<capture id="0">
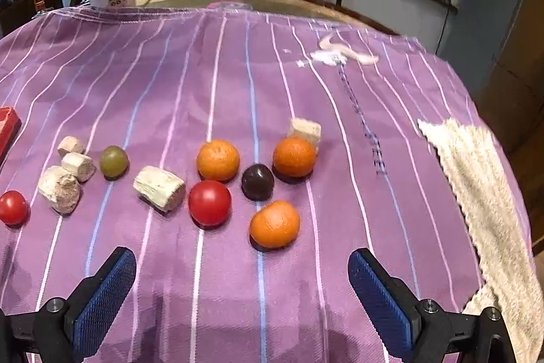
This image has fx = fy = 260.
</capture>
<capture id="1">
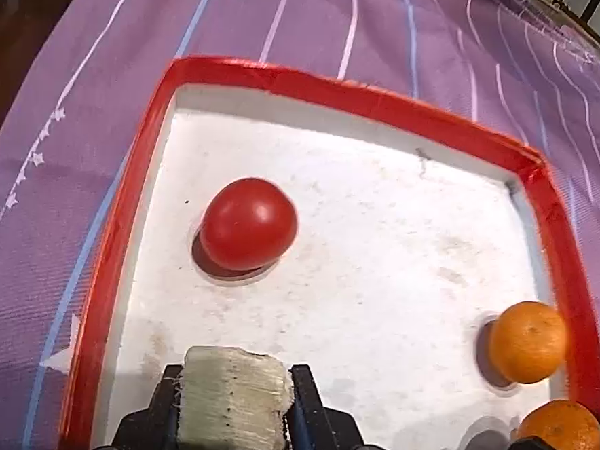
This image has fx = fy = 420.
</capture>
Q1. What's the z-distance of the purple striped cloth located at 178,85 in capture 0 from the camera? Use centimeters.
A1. The depth is 28.3 centimeters.

